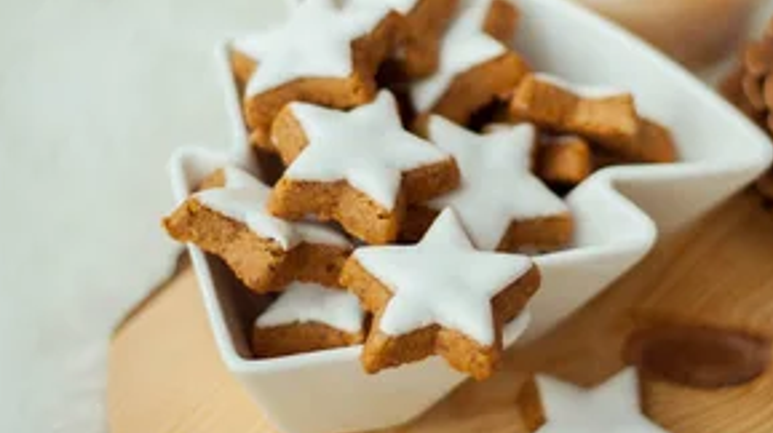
Side to side, the width of the iced star cookie at (439,298) is about 41 mm.
